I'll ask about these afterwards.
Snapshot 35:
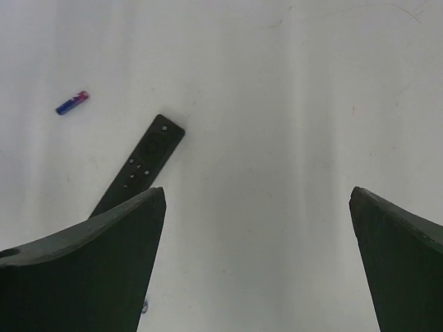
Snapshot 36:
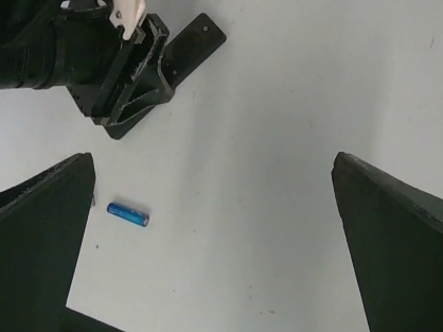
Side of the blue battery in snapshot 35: left.
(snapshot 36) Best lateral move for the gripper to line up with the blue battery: left.
